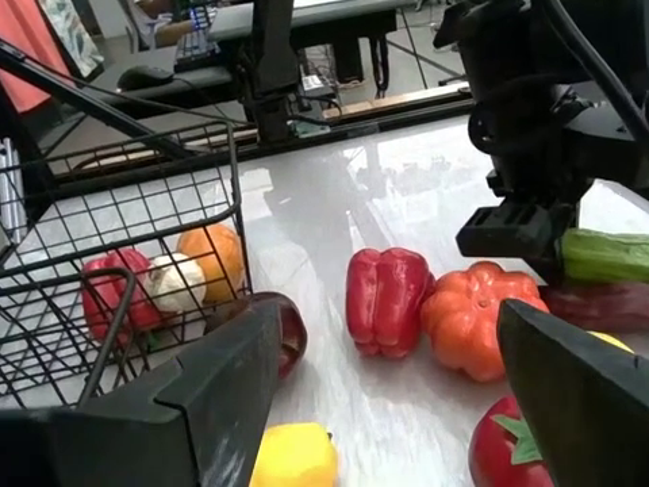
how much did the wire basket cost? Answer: i can't tell what it cost from a photo.
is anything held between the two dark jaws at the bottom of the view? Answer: no, the jaws are open and nothing is gripped between them.
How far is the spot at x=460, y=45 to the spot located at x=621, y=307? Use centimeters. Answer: 21.0 cm.
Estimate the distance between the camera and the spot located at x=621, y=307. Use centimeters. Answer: 28.8 cm.
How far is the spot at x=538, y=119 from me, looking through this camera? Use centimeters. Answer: 28.5 cm.
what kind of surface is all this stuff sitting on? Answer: it's a shiny, whitish tabletop.
